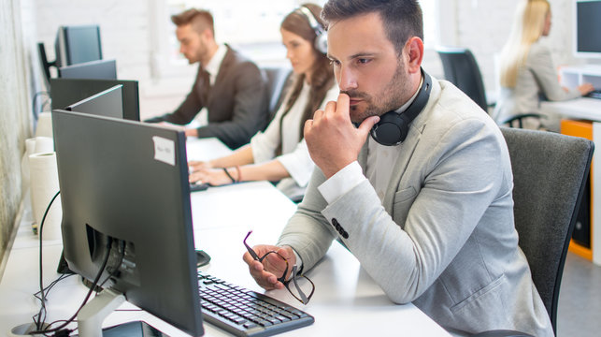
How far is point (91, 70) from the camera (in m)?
2.11
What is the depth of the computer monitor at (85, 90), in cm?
169.6
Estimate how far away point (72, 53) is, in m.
2.70
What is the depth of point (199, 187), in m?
2.02
